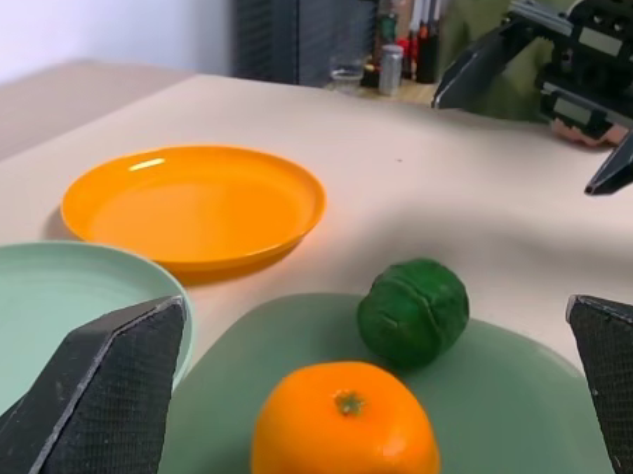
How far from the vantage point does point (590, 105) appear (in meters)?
0.28

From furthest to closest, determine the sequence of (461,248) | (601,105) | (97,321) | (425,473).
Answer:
(461,248) → (601,105) → (425,473) → (97,321)

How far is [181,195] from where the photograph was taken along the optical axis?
19.09 inches

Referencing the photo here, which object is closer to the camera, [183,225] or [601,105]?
[601,105]

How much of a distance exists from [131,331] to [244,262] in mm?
298

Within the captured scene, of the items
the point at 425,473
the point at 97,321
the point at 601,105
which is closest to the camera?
the point at 97,321

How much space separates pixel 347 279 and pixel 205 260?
95 mm

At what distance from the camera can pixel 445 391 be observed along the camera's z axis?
279 millimetres

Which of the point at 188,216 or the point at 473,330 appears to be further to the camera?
the point at 188,216

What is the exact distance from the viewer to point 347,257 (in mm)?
400

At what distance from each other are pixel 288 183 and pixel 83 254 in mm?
191

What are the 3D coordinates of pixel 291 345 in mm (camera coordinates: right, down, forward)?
(-14, 62, 311)

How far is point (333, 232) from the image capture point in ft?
1.43

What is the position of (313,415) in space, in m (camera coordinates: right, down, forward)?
(-0.001, 0.063, 0.193)

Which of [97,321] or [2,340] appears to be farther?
[2,340]

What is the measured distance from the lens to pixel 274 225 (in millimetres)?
433

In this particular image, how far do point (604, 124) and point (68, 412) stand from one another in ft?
0.96

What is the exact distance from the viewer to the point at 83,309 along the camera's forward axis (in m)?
0.34

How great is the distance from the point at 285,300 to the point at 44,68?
2.357ft

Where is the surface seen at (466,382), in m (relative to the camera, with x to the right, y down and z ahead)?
(0.079, 0.076, 0.285)

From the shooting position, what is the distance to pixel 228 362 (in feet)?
0.98

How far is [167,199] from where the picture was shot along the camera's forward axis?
476 mm

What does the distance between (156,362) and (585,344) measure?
0.242 feet
